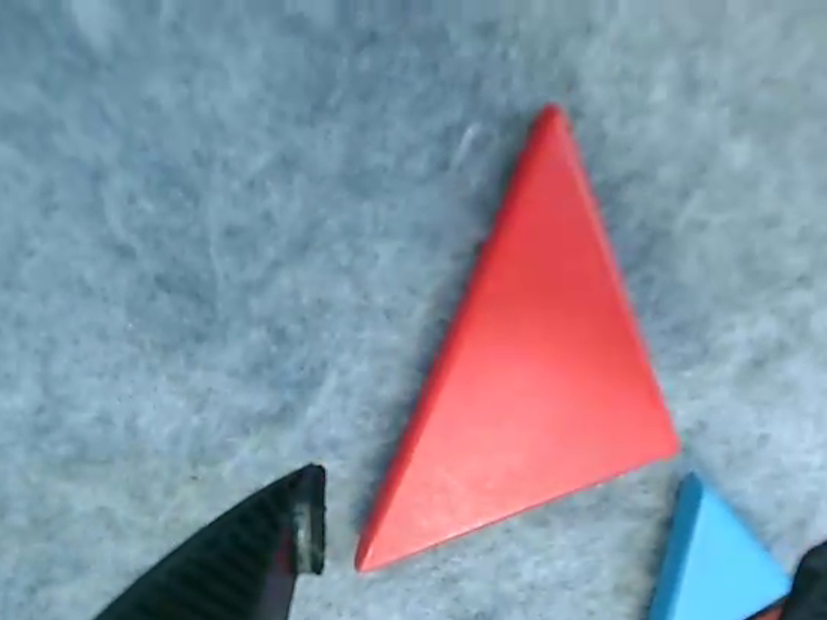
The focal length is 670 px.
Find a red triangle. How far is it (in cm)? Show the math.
Location: (543, 405)
Opposite edges: (449, 335), (673, 429)
Span in the image = √((673 − 449)² + (429 − 335)²) = 243 px
Real span ≈ 4.7 cm
Depth = focal length × real span / span in the image = 670 × 4.7 / 243 = 13.0 cm
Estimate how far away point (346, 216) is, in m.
0.122
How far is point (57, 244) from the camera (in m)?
0.124
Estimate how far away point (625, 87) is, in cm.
11.5
